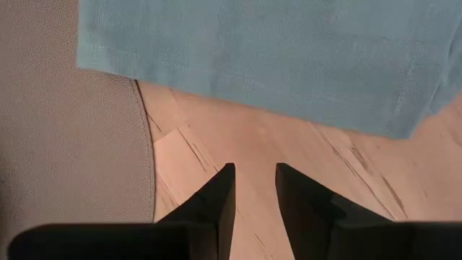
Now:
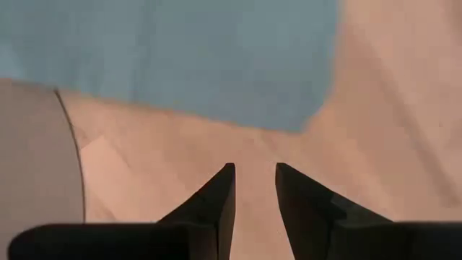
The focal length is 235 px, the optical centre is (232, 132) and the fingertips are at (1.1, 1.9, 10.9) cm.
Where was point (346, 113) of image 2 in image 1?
out of view
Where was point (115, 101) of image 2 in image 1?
[192, 95]
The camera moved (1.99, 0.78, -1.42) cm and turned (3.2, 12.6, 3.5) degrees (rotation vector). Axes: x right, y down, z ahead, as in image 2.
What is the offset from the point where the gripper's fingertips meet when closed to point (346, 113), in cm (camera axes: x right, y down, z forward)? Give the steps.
Match in image 1: out of view, so can't triangulate
Estimated depth ≈ 17.0 cm
Right of the camera = (x − centre x) × depth / focal length = (346 − 232) × 17.0 / 235 = 8.2 cm
Down from the camera = (y − centre y) × depth / focal length = (113 − 132) × 17.0 / 235 = -1.4 cm
Offset = (right, down, depth) − fingertips = (8.2, -1.4, 17.0) − (1.1, 1.9, 10.9) = (7.1, -3.3, 6.1) cm
Between the fingers? no
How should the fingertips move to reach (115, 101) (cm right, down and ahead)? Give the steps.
Match in image 1: (192, 95)
Lens distortion: small
Without the rotation = (192, 95) rotated by (-3.2, -12.6, -3.5) degrees = (134, 111)
Disparity in x = 134 − 115 = 19 px
Pixels from centre = 134 − 232 = -98 px
Depth = (focal length × move right − pixels from centre × move ahead) / disparity = (235 × 1.99 − (-98) × (-1.42)) / 19 = (467.65 − 139.16) / 19 = 328.49 / 19 = 17.3 cm
Right of the camera = (x − centre x) × depth / focal length = (115 − 232) × 17.3 / 235 = -8.6 cm
Down from the camera = (y − centre y) × depth / focal length = (101 − 132) × 17.3 / 235 = -2.3 cm
Offset = (right, down, depth) − fingertips = (-8.6, -2.3, 17.3) − (1.1, 1.9, 10.9) = (-9.7, -4.2, 6.4) cm
Between the fingers? no
